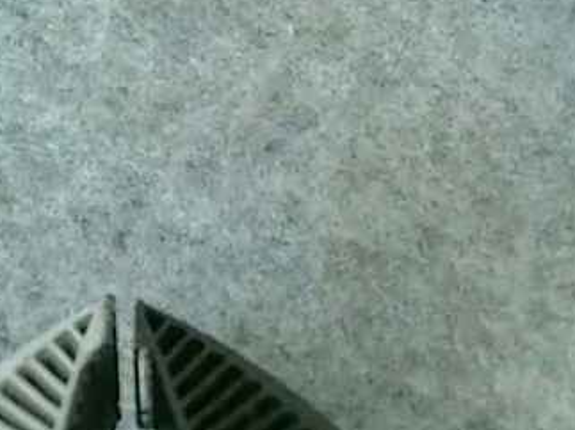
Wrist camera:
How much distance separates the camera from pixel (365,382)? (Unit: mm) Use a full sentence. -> Pixel (365,382) is at a depth of 183 mm.
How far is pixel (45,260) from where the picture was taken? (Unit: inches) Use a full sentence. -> The depth of pixel (45,260) is 6.7 in.
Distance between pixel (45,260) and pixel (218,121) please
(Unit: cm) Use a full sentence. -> In the real scene, pixel (45,260) and pixel (218,121) are separated by 5.3 cm, point to point.
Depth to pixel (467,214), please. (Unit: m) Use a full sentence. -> The camera sees pixel (467,214) at a depth of 0.203 m.
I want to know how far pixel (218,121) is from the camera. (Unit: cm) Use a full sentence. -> The depth of pixel (218,121) is 19.1 cm.
